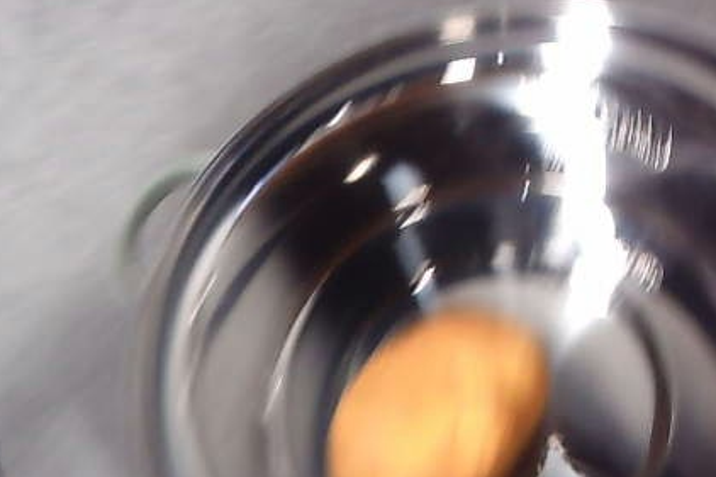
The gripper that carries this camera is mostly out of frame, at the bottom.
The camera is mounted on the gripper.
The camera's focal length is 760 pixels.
The tan potato lies at roughly 10.2 inches from the camera.
To be in line with the tan potato, the fingertips should slide 2.2 inches right.
